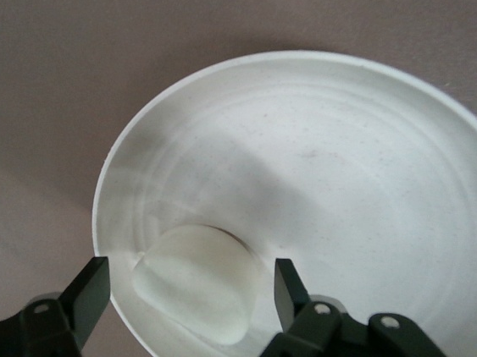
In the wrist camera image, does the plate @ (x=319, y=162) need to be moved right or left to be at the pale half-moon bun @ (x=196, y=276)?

Left

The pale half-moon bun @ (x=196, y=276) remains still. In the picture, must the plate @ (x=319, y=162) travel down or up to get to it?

Down

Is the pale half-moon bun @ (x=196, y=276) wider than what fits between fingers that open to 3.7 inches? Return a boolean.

False

